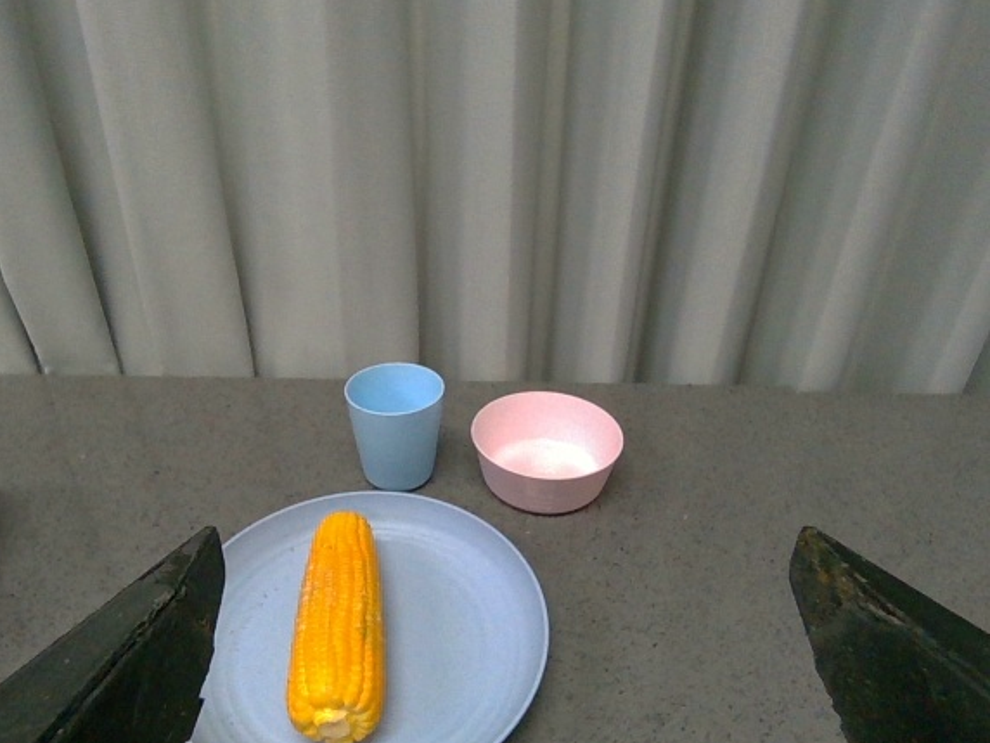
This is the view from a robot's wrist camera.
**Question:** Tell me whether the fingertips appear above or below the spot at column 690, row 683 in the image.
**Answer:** above

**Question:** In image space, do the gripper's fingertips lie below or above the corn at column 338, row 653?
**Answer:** above

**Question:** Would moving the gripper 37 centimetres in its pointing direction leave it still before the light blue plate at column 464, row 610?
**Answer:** no

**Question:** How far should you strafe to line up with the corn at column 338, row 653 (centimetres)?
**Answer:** left by 6.0

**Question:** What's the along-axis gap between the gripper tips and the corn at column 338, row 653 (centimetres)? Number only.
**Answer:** 16.6

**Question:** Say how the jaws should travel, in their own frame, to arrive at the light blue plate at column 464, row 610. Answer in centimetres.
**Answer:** right by 0.9, down by 27.4, forward by 23.6

